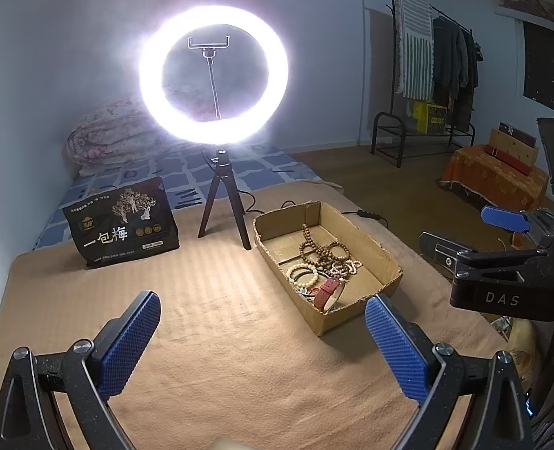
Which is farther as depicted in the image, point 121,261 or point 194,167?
point 194,167

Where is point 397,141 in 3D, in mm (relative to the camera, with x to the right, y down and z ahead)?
(1248, -855, 2290)

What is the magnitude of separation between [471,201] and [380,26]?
5.539 ft

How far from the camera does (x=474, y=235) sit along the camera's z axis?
1060 mm

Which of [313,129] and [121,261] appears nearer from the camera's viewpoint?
[121,261]

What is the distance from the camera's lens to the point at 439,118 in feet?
5.916

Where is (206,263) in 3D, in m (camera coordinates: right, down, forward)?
(-0.138, 0.076, 0.480)

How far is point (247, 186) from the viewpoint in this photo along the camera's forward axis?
0.778 metres

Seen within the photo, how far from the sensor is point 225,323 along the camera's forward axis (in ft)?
1.201

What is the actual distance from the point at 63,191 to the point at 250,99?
97.4 centimetres

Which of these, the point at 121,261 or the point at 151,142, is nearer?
the point at 121,261

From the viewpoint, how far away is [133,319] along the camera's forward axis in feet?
0.274

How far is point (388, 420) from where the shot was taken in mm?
227

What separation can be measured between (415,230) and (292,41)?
1.528 m

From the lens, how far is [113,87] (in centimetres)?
107.7

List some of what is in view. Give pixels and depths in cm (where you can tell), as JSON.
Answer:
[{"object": "red-strapped watch", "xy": [327, 292], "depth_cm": 34.3}, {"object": "black printed bag", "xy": [123, 227], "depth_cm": 45.8}, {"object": "lit ring light", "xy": [215, 72]}, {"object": "small tripod", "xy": [237, 212], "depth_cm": 50.7}, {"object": "long brown wooden bead strand", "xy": [320, 250]}, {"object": "shallow cardboard box", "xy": [358, 235], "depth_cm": 46.6}]

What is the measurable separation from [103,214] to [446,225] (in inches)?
57.73

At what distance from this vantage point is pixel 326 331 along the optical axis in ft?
1.161
